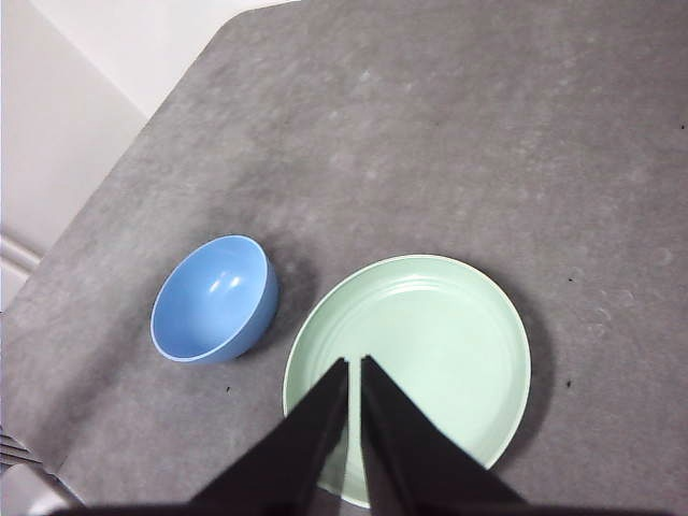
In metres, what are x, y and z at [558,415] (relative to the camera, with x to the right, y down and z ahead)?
(0.140, 0.108, 0.331)

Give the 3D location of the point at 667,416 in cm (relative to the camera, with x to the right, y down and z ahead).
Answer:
(19.6, 10.0, 30.3)

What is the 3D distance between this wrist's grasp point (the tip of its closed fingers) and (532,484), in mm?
255

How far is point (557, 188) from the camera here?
426 millimetres

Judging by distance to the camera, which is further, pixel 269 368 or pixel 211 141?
pixel 211 141

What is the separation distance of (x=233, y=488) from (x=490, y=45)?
0.600m

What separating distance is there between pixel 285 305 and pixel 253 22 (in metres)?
0.647

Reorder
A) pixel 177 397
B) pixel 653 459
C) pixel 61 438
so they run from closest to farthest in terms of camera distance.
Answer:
1. pixel 653 459
2. pixel 177 397
3. pixel 61 438

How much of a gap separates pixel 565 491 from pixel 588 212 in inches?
8.51

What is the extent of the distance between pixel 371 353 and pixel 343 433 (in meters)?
0.306

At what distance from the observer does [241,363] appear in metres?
0.475

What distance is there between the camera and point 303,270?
0.507 metres

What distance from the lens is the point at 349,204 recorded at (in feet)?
1.737

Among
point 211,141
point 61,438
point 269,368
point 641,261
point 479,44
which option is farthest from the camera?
point 211,141

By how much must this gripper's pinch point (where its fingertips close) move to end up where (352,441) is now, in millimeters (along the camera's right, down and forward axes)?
(-1, 113, 252)

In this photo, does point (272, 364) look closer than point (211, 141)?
Yes

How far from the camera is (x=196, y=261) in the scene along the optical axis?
0.521m

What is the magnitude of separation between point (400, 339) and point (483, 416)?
3.62 inches

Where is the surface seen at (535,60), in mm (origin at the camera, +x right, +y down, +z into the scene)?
(196, -210, 523)

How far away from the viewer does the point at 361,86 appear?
63.9 centimetres

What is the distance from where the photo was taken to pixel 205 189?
0.668 metres

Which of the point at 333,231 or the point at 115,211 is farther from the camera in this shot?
the point at 115,211

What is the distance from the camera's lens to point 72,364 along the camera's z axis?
588mm

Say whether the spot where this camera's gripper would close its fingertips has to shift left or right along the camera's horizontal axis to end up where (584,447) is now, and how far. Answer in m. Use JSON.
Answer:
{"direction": "right", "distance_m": 0.148}

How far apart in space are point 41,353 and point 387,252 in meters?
0.482

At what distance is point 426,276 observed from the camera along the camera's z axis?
420mm

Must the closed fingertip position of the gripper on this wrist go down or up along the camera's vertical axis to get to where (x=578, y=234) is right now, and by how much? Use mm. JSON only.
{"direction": "up", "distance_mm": 47}
